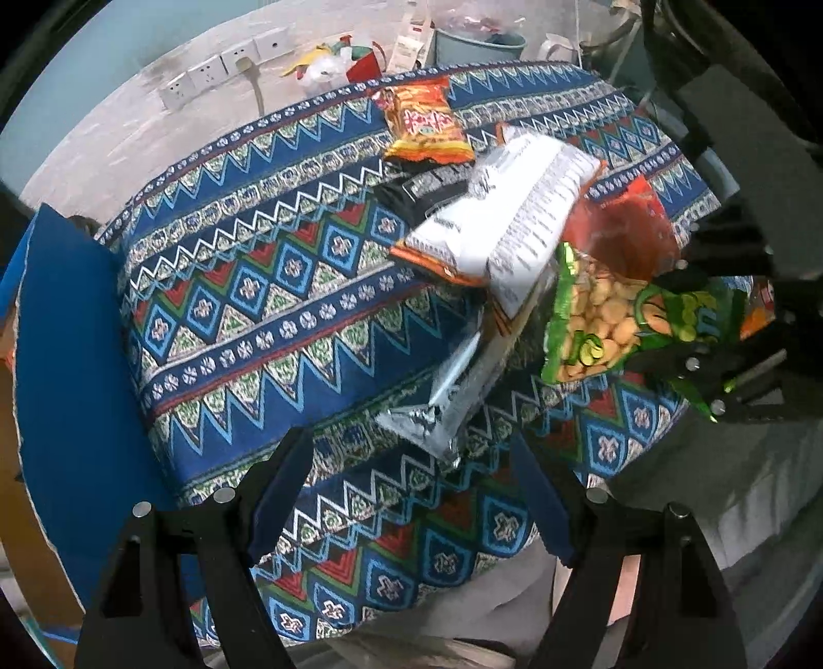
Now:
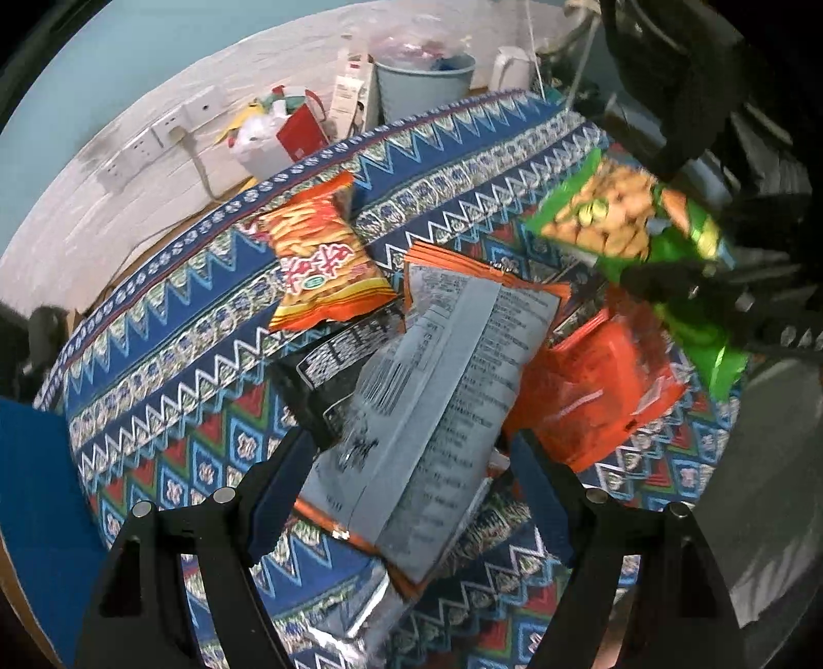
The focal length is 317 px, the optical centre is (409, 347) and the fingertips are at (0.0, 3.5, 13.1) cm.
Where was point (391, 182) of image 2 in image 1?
[471, 98]
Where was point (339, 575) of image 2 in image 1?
[416, 362]
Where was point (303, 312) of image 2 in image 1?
[414, 150]
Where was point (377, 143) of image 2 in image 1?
[461, 73]
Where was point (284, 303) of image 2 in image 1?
[402, 139]
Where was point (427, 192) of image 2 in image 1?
[497, 110]
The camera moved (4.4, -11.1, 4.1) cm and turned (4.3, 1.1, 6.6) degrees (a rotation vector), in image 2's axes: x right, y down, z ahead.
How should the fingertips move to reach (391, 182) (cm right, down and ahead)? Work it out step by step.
In image 1: (471, 98)
Lens distortion: too large to triangulate
Depth by eye ≈ 22.5 cm
Right of the camera ≈ -1.4 cm
Down from the camera ≈ -13.0 cm
From the fingertips = (right, down, depth) − fingertips = (-1.4, -13.0, 22.5) − (0.0, 3.5, 13.1) = (-1.4, -16.5, 9.4) cm
Between the fingers? no
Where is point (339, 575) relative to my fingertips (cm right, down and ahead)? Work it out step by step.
In image 1: (416, 362)
Lens distortion: too large to triangulate
Depth by eye ≈ 14.8 cm
Right of the camera ≈ -4.2 cm
Down from the camera ≈ 13.5 cm
From the fingertips = (right, down, depth) − fingertips = (-4.2, 13.5, 14.8) − (0.0, 3.5, 13.1) = (-4.2, 10.0, 1.7) cm
Between the fingers? no
